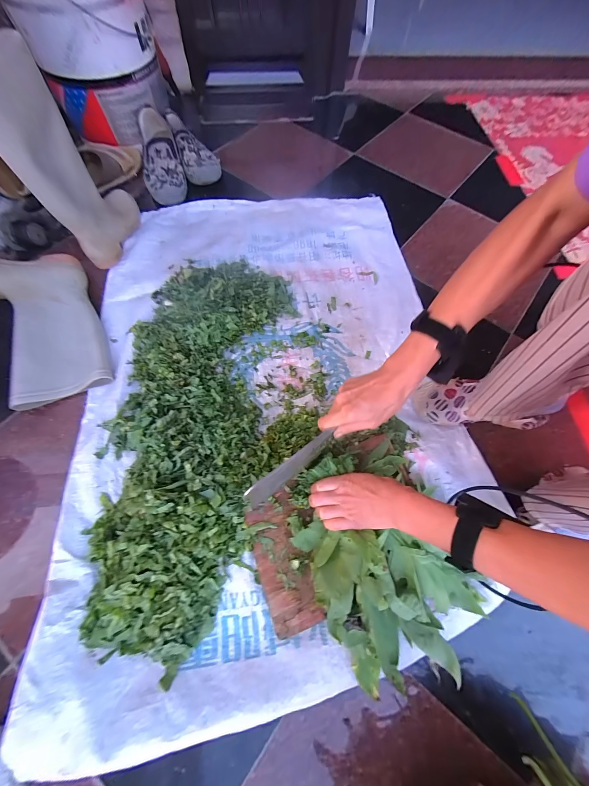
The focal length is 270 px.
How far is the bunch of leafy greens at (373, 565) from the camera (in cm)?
36.9
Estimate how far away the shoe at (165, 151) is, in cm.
69.4
